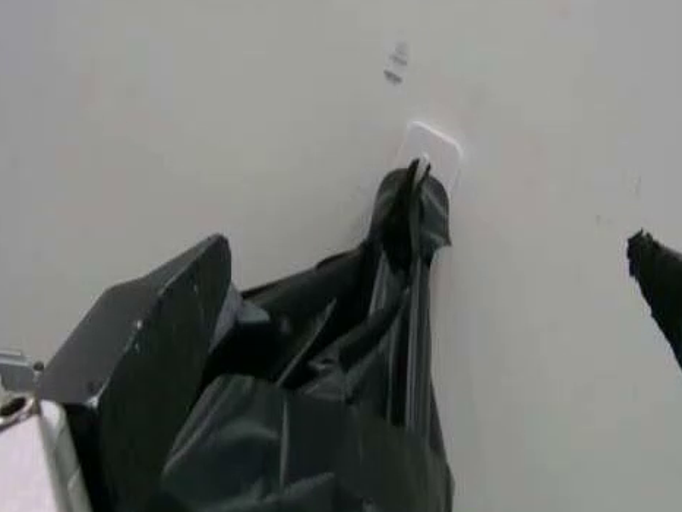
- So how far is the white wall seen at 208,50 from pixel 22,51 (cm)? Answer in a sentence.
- The estimated distance from pixel 22,51 to the white wall seen at 208,50 is 18.2 cm.
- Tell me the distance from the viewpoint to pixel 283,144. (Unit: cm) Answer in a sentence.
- In this image, the depth of pixel 283,144 is roughly 41.8 cm.
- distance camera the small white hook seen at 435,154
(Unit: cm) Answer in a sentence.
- The z-distance from the camera to the small white hook seen at 435,154 is 39.3 cm.
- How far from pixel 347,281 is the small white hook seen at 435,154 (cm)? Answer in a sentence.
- The actual distance between the small white hook seen at 435,154 and pixel 347,281 is close to 11.1 cm.
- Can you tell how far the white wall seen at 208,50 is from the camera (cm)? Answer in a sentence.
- The depth of the white wall seen at 208,50 is 43.6 cm.
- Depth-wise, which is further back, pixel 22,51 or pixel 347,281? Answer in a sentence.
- Between pixel 22,51 and pixel 347,281, the object deeper in the scene is pixel 22,51.
